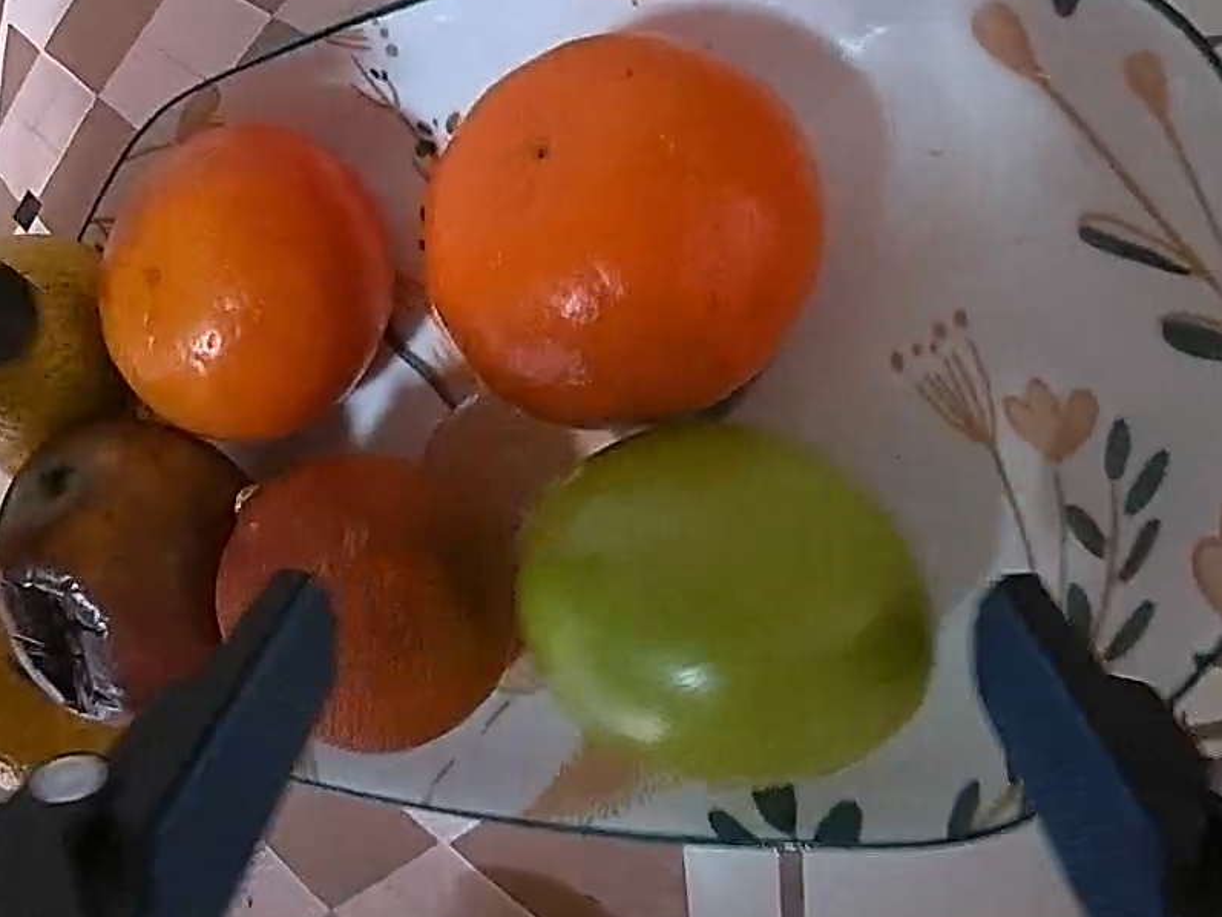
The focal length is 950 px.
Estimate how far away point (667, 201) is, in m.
0.13
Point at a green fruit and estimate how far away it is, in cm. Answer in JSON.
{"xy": [721, 606], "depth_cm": 11.5}
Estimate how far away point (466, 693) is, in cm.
15.0
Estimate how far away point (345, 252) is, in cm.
16.9
